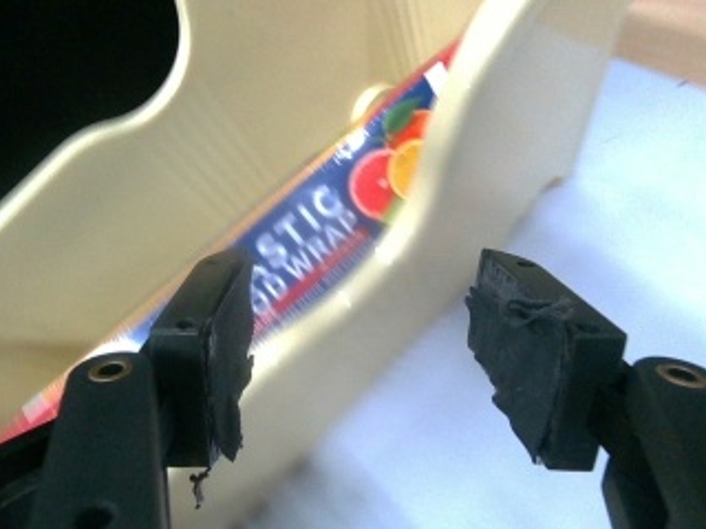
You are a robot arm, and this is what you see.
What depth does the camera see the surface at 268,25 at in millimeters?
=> About 274 millimetres from the camera.
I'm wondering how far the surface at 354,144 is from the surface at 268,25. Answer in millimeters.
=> That's roughly 102 millimetres.
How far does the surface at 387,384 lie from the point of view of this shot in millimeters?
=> The depth is 295 millimetres.
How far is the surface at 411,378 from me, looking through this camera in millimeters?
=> 293 millimetres or so.
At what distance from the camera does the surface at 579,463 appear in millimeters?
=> 81 millimetres, roughly.
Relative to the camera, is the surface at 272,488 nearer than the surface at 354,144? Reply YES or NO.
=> NO.
